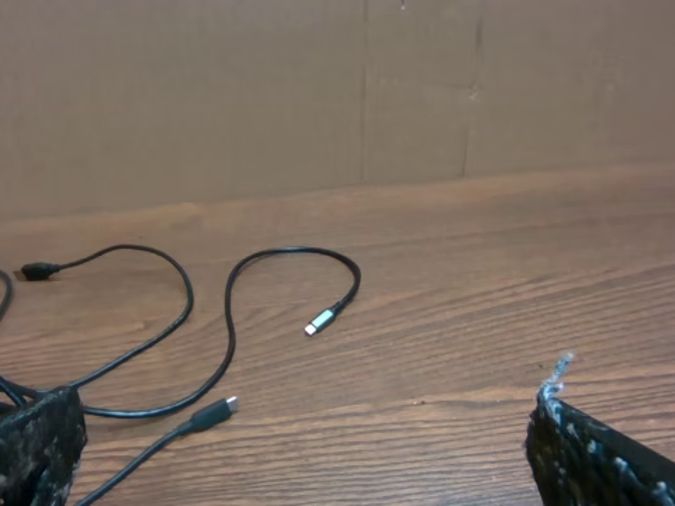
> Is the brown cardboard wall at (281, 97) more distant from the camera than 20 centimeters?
Yes.
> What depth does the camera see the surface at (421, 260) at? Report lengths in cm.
46.0
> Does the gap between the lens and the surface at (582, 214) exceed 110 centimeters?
No.
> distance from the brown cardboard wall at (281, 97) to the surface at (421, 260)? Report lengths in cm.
26.7
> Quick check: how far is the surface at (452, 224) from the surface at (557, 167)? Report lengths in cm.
25.2
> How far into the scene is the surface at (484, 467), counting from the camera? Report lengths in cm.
26.4
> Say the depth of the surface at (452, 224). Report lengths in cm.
52.6
